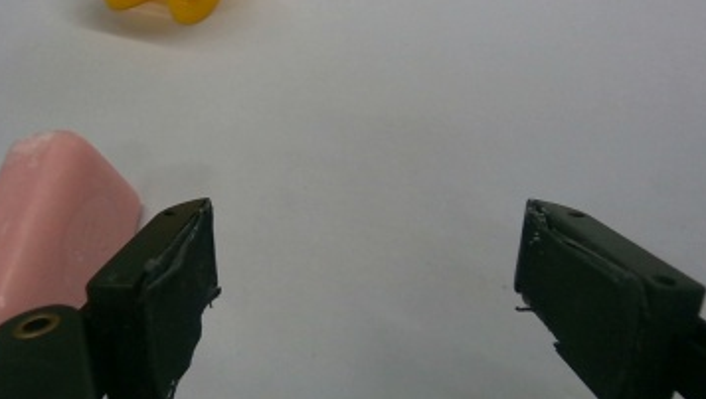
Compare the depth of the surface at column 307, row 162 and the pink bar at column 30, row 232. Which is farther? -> The more distant is the surface at column 307, row 162.
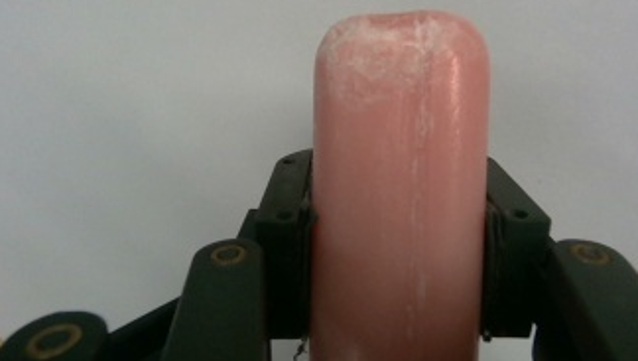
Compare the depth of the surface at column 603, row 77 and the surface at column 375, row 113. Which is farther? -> The more distant is the surface at column 603, row 77.
